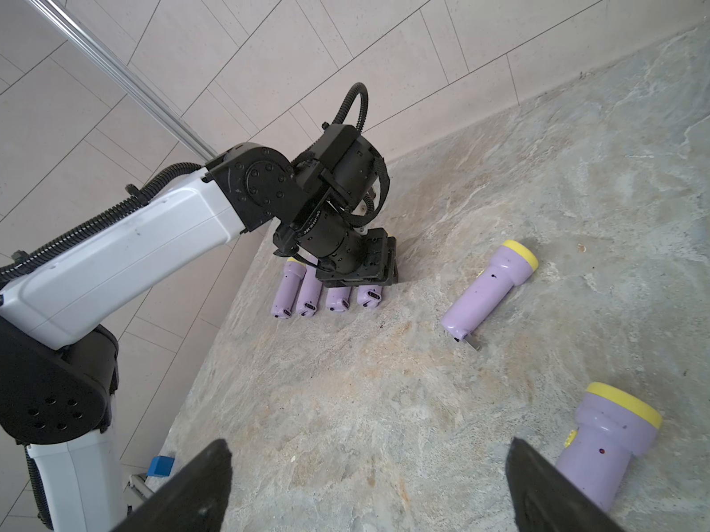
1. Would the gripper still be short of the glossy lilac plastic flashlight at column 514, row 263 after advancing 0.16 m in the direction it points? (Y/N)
Y.
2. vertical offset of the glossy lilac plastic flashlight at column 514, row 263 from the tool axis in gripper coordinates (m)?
Down: 0.042 m.
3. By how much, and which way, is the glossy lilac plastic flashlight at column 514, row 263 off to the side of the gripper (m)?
Right: 0.165 m.
